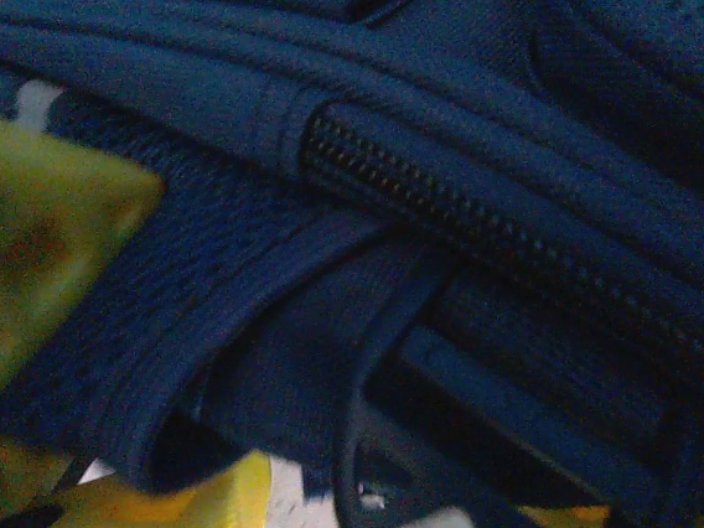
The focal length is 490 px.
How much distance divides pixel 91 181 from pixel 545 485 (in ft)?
0.234

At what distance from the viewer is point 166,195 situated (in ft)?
0.255

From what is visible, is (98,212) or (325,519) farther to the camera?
(325,519)

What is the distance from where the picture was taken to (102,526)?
0.061m

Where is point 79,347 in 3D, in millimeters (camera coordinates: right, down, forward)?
(-36, 11, 64)

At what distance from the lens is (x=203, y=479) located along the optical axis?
7.1cm

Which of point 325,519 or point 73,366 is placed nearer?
point 73,366

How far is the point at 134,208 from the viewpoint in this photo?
7.2cm

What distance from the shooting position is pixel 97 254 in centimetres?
6.8

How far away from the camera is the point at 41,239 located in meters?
0.060

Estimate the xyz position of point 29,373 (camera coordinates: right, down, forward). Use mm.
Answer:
(-41, 14, 62)

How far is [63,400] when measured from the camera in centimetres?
6.2

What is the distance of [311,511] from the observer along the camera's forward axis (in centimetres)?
17.3

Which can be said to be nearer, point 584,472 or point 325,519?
point 584,472

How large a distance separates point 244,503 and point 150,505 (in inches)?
0.57

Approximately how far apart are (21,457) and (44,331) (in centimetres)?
1.7

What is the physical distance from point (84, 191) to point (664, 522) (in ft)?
0.274

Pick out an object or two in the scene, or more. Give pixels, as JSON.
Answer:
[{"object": "dark zipper", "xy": [464, 222]}]
